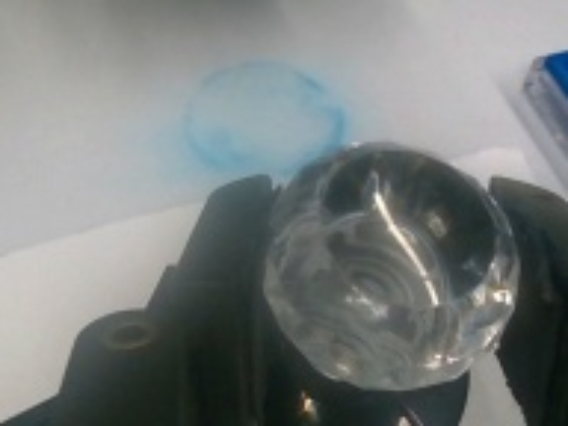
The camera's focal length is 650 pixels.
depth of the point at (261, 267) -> Approximately 8.5 cm.
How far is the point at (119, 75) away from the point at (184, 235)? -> Approximately 6.3 cm.
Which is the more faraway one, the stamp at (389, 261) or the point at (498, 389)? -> The point at (498, 389).
